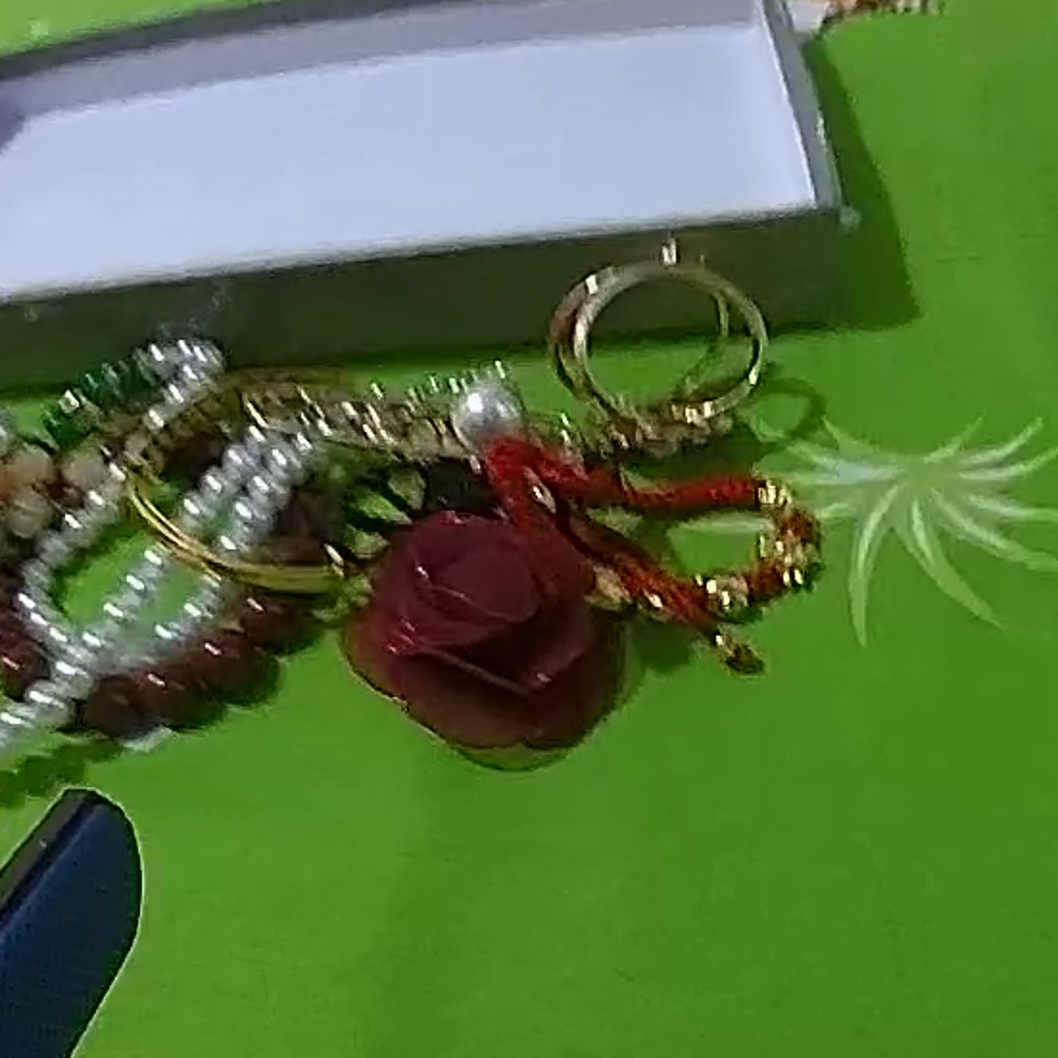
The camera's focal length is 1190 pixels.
Q1. Verify: width of the red rose > 0.02 meters?
A1. yep

Q2. How far does the camera sit from the red rose (meters)?
A2. 0.190

